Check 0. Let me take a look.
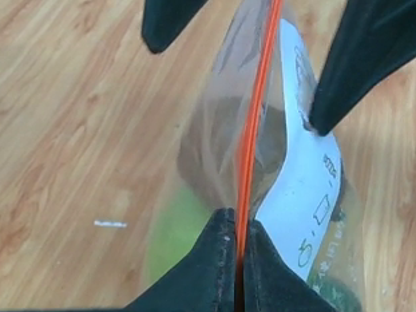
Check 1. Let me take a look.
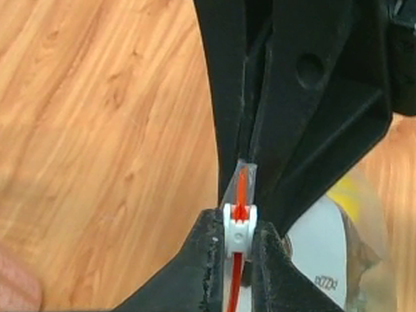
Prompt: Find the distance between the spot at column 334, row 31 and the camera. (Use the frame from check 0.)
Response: 52.8 centimeters

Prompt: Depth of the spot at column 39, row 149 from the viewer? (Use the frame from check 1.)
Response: 58.6 centimeters

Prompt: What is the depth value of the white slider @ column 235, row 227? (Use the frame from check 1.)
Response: 13.2 centimeters

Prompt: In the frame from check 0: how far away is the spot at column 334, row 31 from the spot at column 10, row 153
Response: 33.2 centimeters

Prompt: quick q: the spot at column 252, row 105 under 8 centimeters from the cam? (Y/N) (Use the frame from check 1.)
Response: N

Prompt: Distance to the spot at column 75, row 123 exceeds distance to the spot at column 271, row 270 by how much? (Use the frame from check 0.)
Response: 38.4 centimeters

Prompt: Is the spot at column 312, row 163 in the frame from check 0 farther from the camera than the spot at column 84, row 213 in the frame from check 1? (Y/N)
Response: N

